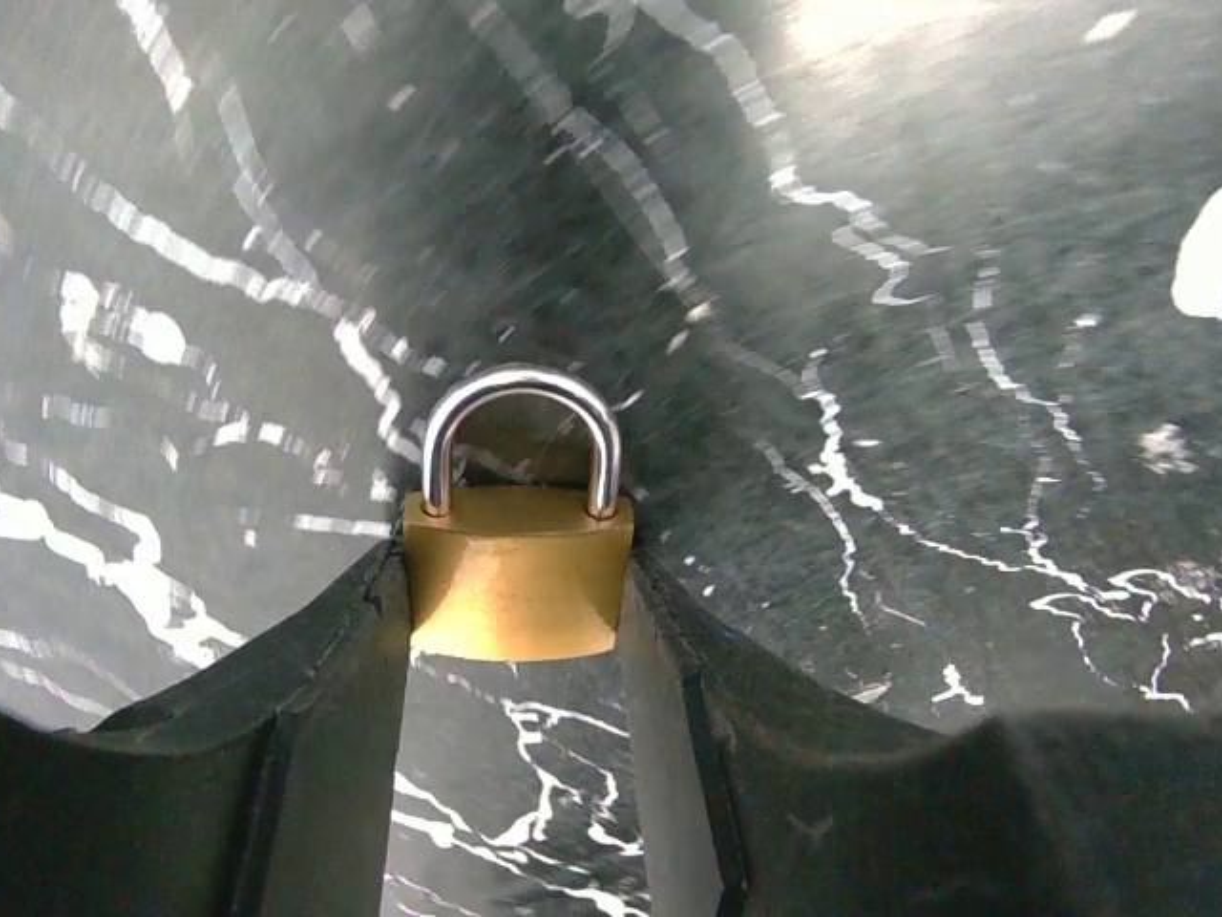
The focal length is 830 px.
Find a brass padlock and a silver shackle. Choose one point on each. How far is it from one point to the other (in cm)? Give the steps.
Brass padlock: pixel (516, 554), depth ≈ 12.8 cm
Silver shackle: pixel (505, 381), depth ≈ 12.2 cm
Gap across the image ≈ 2.6 cm
Depth gap = 12.8 - 12.2 = 0.6 cm
Distance = sqrt(gap across the image^2 + depth gap^2) = sqrt(2.6^2 + 0.6^2) = 2.7 cm
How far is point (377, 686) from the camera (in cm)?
10.1
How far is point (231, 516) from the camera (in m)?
0.148
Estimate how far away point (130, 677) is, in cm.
18.6
